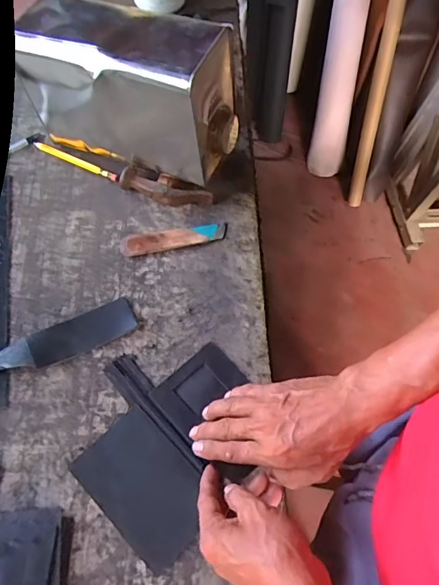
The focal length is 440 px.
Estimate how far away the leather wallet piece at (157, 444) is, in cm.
45.9
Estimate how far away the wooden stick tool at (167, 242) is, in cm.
54.8
